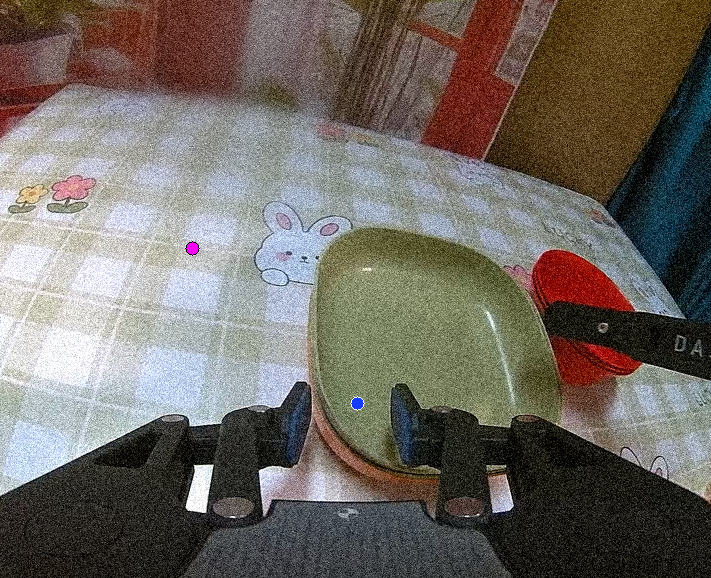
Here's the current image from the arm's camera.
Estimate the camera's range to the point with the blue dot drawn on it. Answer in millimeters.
175 millimeters
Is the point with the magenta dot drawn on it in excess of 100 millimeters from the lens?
yes
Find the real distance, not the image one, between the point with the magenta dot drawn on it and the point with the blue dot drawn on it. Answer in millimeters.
164 millimeters
